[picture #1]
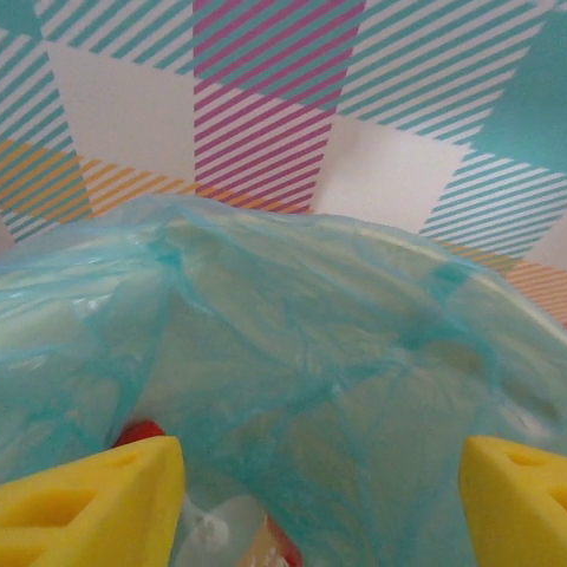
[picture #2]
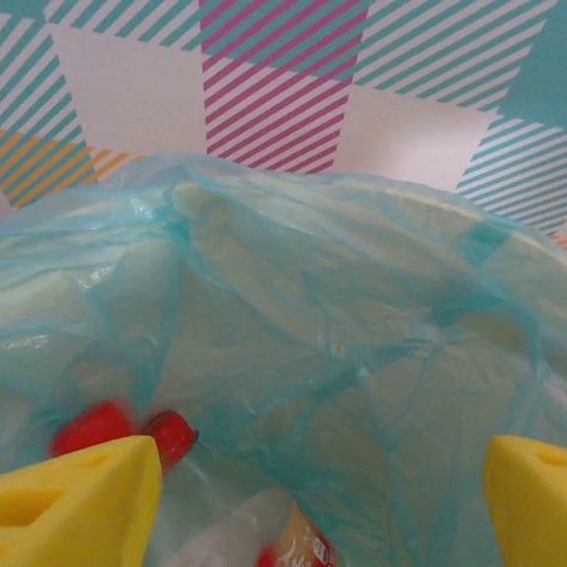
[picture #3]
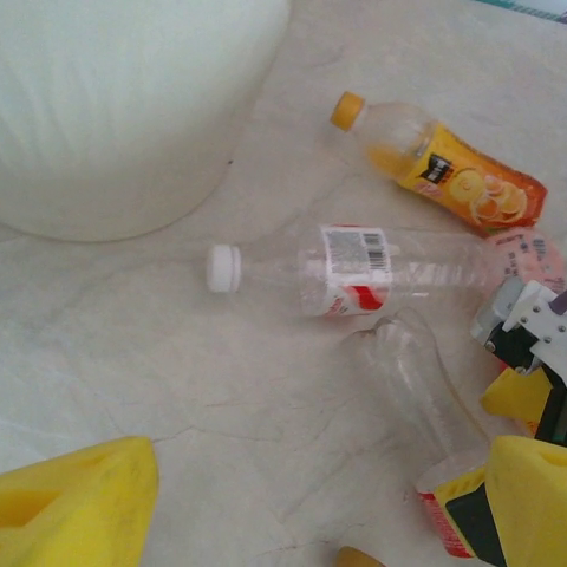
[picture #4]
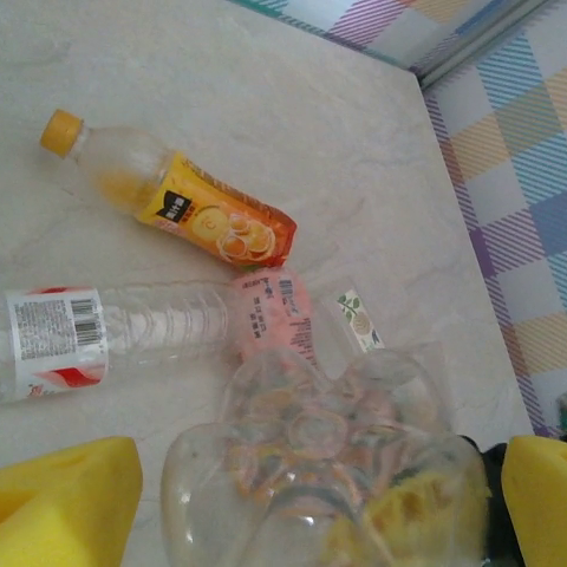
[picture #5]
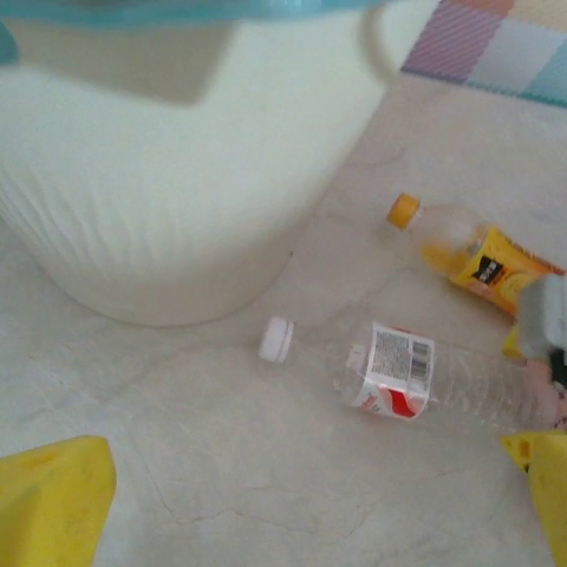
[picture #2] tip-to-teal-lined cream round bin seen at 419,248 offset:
3.4 cm right, 1.4 cm up and 8.1 cm forward
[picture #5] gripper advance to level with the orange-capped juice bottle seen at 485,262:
29.4 cm
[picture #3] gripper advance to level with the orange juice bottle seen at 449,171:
32.4 cm
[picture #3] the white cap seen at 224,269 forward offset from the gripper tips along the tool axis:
20.6 cm
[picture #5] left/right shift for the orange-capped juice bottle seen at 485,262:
14.2 cm right
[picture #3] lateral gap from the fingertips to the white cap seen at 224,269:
6.0 cm left
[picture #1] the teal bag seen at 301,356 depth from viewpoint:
22.6 cm
